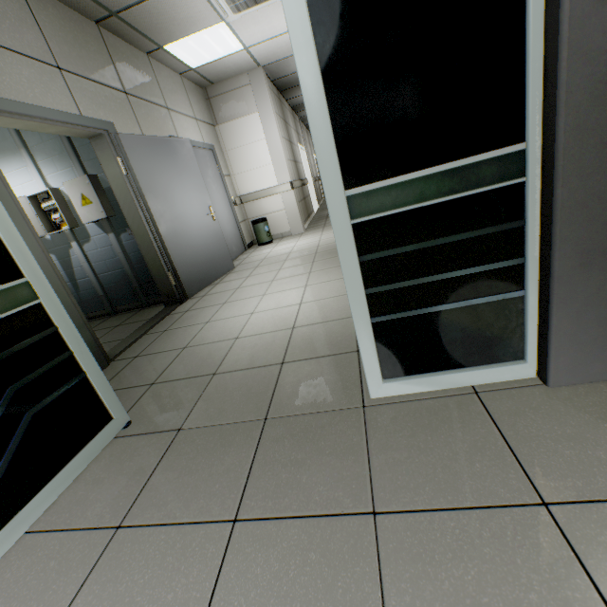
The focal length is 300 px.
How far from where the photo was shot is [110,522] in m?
1.23

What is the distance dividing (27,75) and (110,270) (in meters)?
2.27

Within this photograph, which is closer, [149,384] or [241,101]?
[149,384]

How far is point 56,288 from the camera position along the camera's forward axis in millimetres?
2406

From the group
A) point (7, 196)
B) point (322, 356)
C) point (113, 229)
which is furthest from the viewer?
point (113, 229)

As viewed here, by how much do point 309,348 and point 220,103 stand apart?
20.8 feet

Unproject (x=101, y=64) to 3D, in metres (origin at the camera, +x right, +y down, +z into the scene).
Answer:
(-2.30, -2.72, 3.45)

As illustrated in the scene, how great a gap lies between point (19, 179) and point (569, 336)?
18.6ft

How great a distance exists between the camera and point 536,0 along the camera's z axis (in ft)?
2.87

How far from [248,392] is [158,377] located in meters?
0.90

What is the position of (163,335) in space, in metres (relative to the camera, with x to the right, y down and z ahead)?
(-1.43, 0.33, 3.11)

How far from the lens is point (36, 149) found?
12.2 feet

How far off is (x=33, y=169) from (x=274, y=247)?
376 cm

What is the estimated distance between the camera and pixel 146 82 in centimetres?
427

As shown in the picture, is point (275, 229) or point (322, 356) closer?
point (322, 356)

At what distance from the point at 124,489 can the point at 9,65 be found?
332 centimetres

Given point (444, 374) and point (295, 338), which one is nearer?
point (444, 374)

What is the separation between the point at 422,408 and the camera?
4.42ft

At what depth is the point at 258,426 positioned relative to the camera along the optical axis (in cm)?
152

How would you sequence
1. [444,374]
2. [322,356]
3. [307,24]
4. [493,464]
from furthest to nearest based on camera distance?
[322,356] > [444,374] > [493,464] > [307,24]

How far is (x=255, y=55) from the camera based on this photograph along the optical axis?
539 centimetres

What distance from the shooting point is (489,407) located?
1260 mm

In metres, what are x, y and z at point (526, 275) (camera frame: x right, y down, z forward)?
(0.87, -0.11, 1.18)
